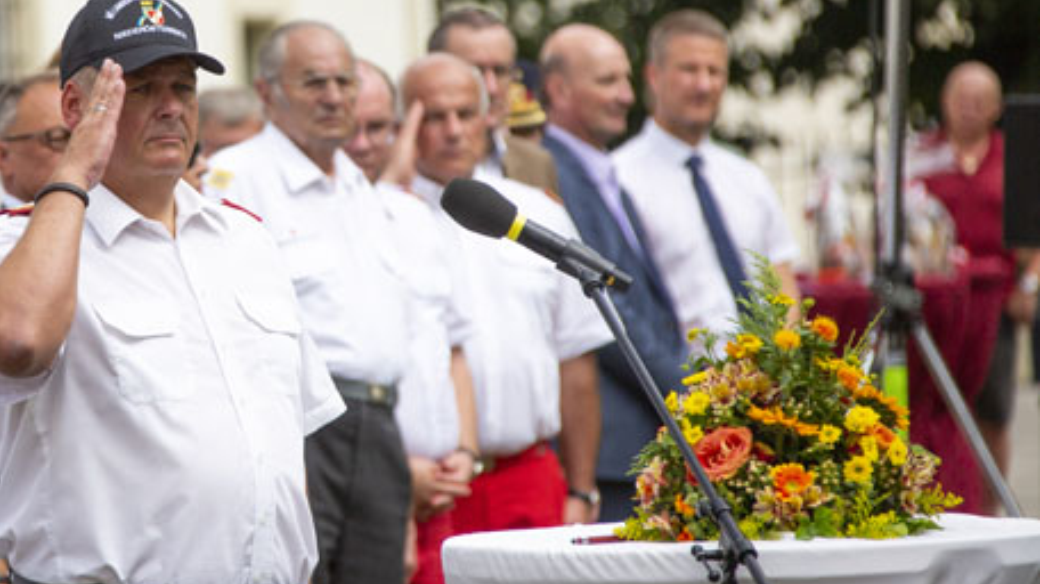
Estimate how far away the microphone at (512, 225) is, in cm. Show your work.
Edge pixels: (444, 191), (631, 285)
Physical span across the line of sight ≈ 41.0 cm
Apparent span = √((631 − 444)² + (285 − 191)²) = 209 px
Focal length ≈ 4800 px
Distance = focal length × physical span / apparent span = 4800 × 41.0 / 209 = 941.6 cm
